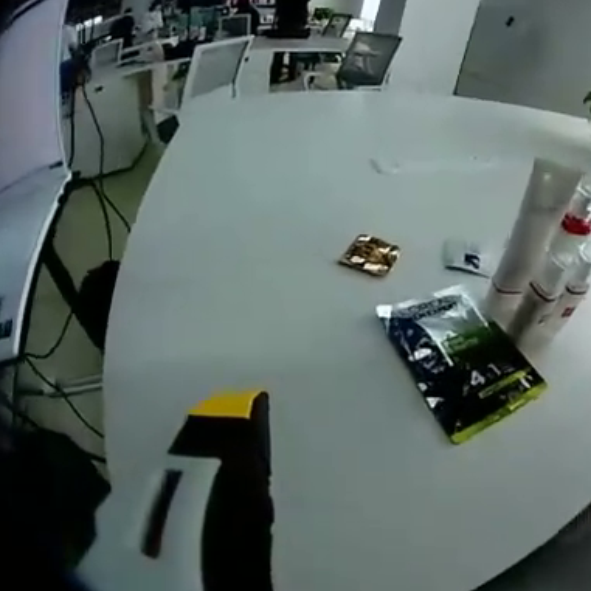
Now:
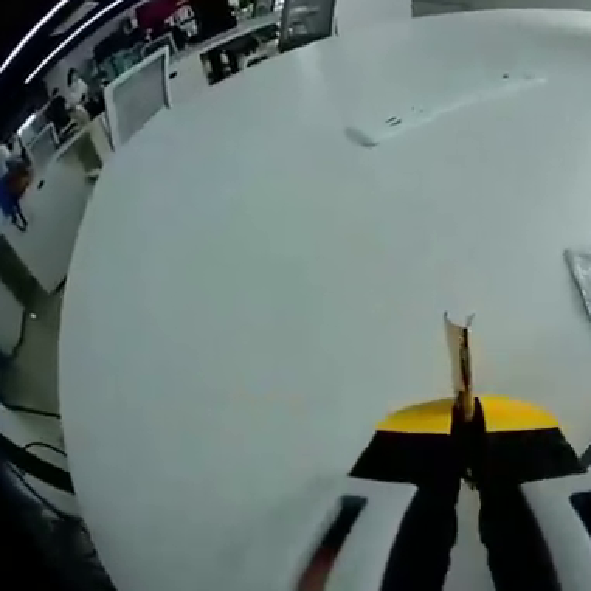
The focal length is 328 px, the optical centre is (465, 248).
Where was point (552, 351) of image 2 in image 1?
[421, 264]
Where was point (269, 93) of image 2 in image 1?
[329, 119]
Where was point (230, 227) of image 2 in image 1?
[297, 181]
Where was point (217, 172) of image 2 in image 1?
[291, 153]
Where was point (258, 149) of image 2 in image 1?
[318, 151]
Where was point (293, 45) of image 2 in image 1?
[347, 82]
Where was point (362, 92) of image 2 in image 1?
[386, 141]
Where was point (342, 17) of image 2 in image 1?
[395, 70]
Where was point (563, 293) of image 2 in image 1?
[437, 250]
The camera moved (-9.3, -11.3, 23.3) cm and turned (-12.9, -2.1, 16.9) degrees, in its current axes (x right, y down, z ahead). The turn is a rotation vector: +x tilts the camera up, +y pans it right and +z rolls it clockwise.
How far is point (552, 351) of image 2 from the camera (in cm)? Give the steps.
Same point in image 1: (421, 264)
Lens distortion: too large to triangulate
Estimated depth ≈ 16.8 cm
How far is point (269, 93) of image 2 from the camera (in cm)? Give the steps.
Same point in image 1: (329, 119)
Lens distortion: too large to triangulate
Estimated depth ≈ 41.8 cm
